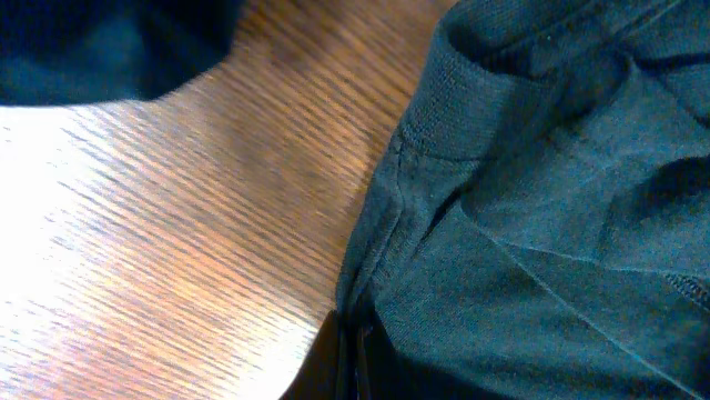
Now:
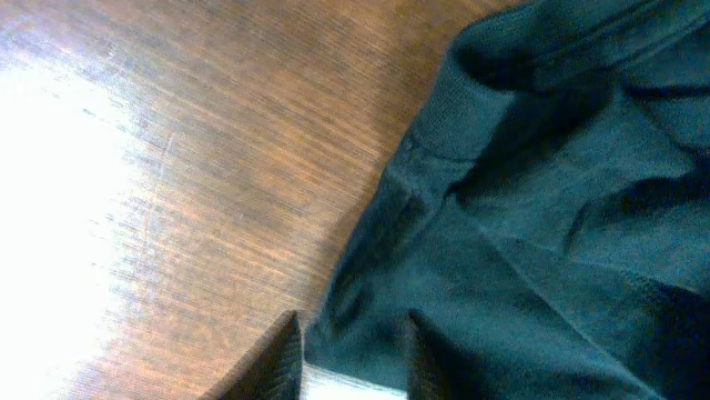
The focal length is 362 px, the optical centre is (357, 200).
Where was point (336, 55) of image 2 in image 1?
[279, 176]
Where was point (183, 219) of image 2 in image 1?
[84, 324]
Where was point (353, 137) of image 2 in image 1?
[289, 256]
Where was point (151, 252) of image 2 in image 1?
[36, 359]
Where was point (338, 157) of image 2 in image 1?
[271, 274]
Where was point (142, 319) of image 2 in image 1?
out of view
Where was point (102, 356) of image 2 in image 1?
out of view
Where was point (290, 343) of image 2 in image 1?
on the gripper
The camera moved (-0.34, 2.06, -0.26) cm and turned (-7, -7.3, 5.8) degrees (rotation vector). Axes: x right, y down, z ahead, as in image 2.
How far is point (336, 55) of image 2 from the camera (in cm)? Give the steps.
In image 1: (279, 176)
Lens distortion: small
With the camera's turn undone = (279, 176) rotated by (7, 7.3, -5.8) degrees = (321, 138)
Parallax in y = 138 − 55 = 83 px
Pixels from centre = 138 − 200 = -62 px
Depth = (focal length × move down − pixels from centre × move ahead) / parallax = (362 × 2.06 − (-62) × (-0.26)) / 83 = (745.72 − 16.12) / 83 = 729.6 / 83 = 8.8 cm
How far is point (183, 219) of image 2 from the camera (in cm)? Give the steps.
In image 1: (84, 324)
Lens distortion: small
With the camera's turn undone = (84, 324) rotated by (7, 7.3, -5.8) degrees = (168, 290)
Parallax in y = 290 − 219 = 71 px
Pixels from centre = 290 − 200 = 90 px
Depth = (focal length × move down − pixels from centre × move ahead) / parallax = (362 × 2.06 − 90 × (-0.26)) / 71 = (745.72 − (-23.4)) / 71 = 769.12 / 71 = 10.8 cm
